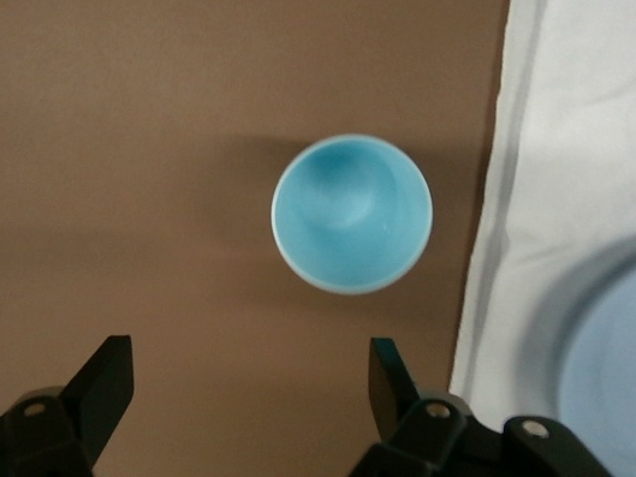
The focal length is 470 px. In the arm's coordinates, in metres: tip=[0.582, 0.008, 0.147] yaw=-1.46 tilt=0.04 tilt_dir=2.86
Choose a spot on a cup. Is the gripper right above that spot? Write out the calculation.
Cup: at (351, 213)
Spot straight below the gripper: (267, 260)
Gap right in the image ≈ 0.056 m
Gap up in the image ≈ 0.031 m
Image right, in the arm's axes = (cos(yaw), sin(yaw)) = (cos(-1.46), sin(-1.46)) = (0.111, -0.994)
Image up, in the arm's axes = (-sin(yaw), cos(yaw)) = (0.994, 0.111)
Move = gap right · image right + gap up · image up = 0.056 · (0.111, -0.994) + 0.031 · (0.994, 0.111) = (0.037, -0.052) m
Goal = tip + move = (0.582, 0.008) + (0.037, -0.052) = (0.619, -0.044) m
Distance to move = √(0.037² + (-0.052)²) = 0.064 m
Lined up (within 0.02 m)? 0.064 ≥ 0.02, so no
